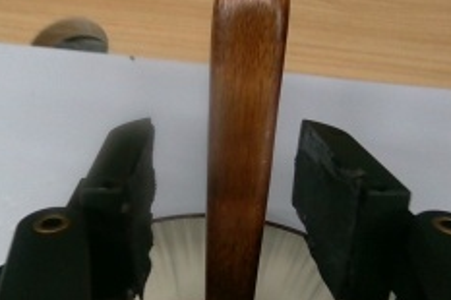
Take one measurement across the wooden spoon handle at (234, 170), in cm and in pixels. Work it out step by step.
Physical size ≈ 1.0 cm
Edge pixels: (208, 169), (270, 173)
Apparent size = √((270 - 208)² + (173 - 169)²) = 62 px
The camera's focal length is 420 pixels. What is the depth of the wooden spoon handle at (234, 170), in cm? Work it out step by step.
Distance from the camera = focal length × physical size / apparent size = 420 × 1.0 / 62 = 6.8 cm
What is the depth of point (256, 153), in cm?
6.9
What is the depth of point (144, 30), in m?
0.260
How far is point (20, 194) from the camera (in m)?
0.195
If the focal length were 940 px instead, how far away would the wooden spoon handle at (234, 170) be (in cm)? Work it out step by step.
Distance from the camera = focal length × physical size / apparent size = 940 × 1.0 / 62 = 15.2 cm
